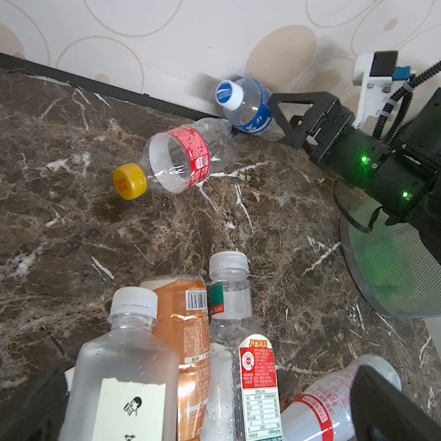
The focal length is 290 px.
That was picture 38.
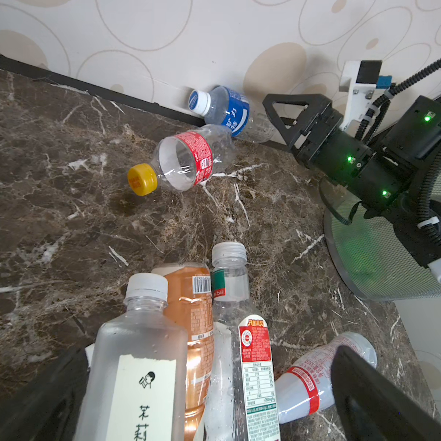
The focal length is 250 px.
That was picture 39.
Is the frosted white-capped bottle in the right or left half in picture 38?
left
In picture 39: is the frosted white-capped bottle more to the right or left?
left
